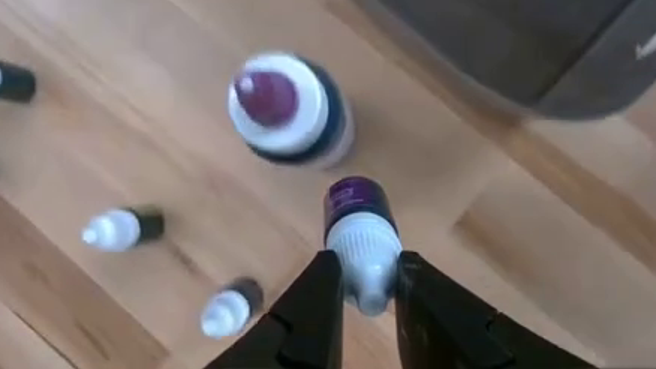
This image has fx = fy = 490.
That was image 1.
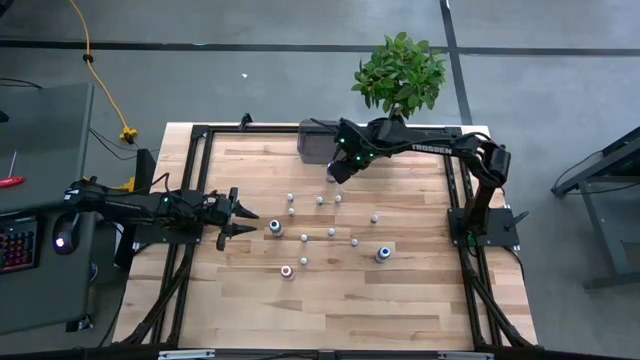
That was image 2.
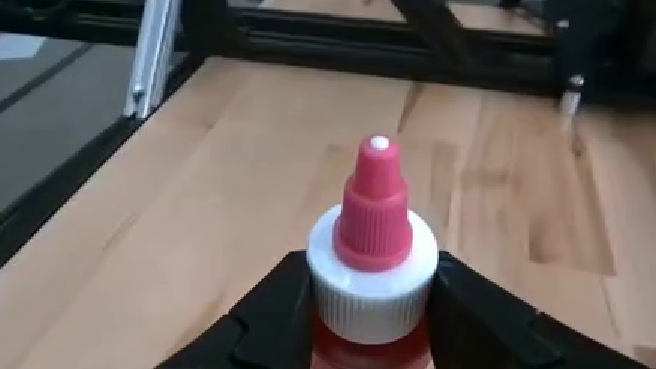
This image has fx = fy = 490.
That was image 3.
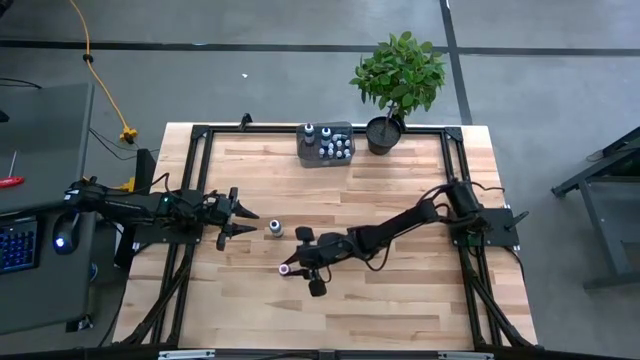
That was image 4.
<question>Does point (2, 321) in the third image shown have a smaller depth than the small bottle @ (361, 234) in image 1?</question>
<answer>no</answer>
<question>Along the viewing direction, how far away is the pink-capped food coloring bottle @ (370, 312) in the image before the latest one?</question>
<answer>9.1 centimetres</answer>
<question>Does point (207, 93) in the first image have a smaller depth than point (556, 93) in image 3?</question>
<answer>yes</answer>
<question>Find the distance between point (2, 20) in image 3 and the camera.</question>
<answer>49.4 centimetres</answer>
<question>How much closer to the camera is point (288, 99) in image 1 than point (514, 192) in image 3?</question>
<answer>17.0 centimetres</answer>
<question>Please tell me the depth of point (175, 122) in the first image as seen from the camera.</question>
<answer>23.7 centimetres</answer>
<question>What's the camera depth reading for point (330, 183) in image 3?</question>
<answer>30.6 centimetres</answer>
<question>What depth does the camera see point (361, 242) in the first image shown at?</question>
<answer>10.6 centimetres</answer>
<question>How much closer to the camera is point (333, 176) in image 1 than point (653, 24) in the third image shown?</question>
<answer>10.8 centimetres</answer>
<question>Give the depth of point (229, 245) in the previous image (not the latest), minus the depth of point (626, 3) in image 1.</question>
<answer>5.7 centimetres</answer>
